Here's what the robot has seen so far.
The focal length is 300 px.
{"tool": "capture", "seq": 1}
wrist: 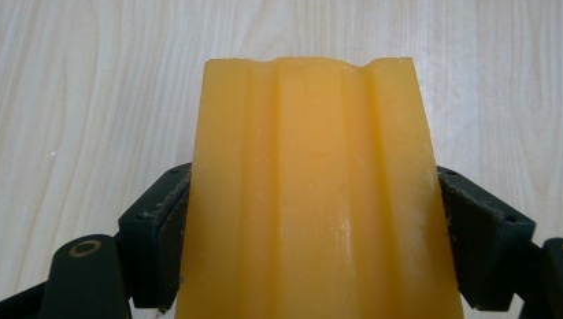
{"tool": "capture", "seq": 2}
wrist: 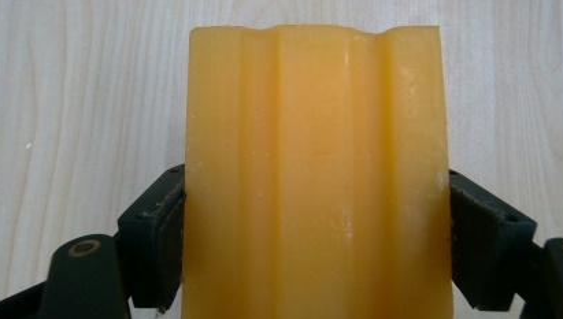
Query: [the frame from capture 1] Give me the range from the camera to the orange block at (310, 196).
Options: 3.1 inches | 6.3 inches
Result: 3.1 inches
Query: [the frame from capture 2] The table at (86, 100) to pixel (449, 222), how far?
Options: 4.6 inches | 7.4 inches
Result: 7.4 inches
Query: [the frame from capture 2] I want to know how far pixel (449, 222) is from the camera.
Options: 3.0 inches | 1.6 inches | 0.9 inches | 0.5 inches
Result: 3.0 inches
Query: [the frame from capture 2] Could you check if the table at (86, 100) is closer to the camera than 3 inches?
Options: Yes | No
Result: No
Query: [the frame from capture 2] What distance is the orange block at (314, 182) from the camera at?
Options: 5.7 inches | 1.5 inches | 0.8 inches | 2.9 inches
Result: 2.9 inches
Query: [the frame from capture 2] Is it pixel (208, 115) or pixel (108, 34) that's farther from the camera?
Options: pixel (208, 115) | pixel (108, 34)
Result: pixel (108, 34)
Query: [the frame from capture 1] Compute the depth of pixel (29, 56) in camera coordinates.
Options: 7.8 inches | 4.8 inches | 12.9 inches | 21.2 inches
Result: 7.8 inches
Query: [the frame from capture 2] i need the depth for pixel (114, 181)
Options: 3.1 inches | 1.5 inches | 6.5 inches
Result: 6.5 inches
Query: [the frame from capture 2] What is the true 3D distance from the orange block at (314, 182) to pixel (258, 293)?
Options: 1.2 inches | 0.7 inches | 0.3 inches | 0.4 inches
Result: 1.2 inches
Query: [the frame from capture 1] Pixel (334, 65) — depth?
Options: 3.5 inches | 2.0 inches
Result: 3.5 inches
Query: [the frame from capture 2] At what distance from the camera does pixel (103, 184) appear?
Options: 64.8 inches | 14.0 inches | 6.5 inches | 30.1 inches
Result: 6.5 inches
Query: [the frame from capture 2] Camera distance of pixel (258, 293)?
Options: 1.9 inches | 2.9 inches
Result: 2.9 inches
